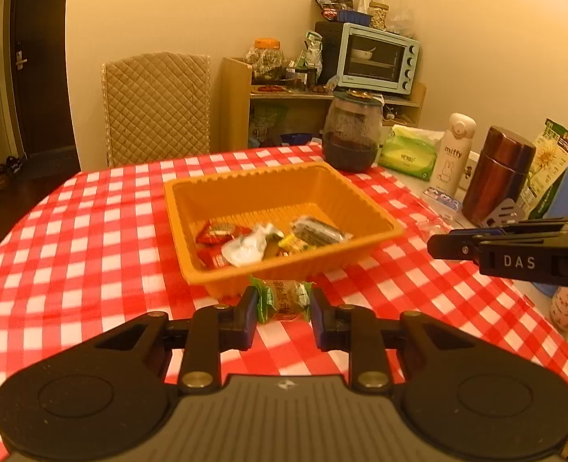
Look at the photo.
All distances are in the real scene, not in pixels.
distance from point (61, 83) to point (313, 139)? Say it as you would aloud.
=> Two hundred forty-nine centimetres.
Ranking point (73, 33) and point (216, 179) by distance from the camera, which comes out farther?
=> Point (73, 33).
Next: point (61, 83) or point (402, 101), which is closer to the camera?
=> Point (402, 101).
Which is closer: point (113, 53), point (277, 141)?
=> Point (113, 53).
how far away is point (313, 139) from the camera in this shot
Say it as you would aloud.
=> One hundred thirty-four centimetres.
